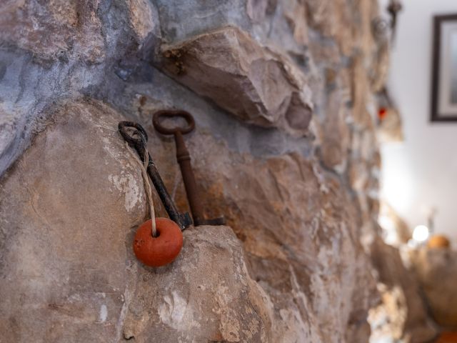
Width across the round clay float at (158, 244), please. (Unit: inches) ~1.9 inches
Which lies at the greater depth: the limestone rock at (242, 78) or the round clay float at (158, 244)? The limestone rock
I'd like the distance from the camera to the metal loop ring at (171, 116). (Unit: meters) ~0.736 meters
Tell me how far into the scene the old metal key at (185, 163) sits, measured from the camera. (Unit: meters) ~0.715 meters
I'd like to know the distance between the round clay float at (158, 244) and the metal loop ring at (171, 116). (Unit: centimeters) ~18.7 centimeters
